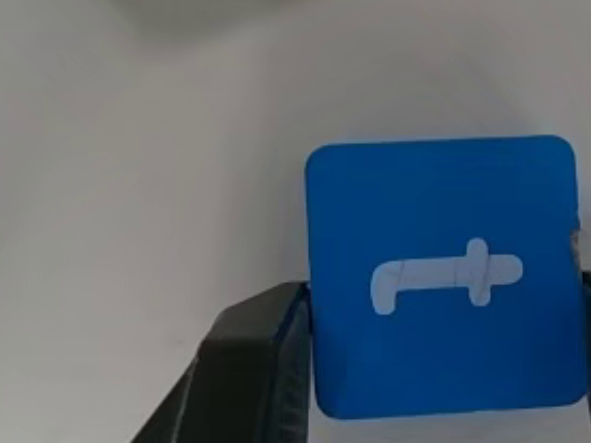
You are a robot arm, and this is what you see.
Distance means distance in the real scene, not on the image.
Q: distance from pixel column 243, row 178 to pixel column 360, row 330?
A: About 2.8 centimeters.
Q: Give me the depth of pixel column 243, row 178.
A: 11.0 centimeters.
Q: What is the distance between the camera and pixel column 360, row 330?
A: Pixel column 360, row 330 sits about 9.3 centimeters away.
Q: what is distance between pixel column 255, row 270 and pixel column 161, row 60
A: roughly 2.9 centimeters
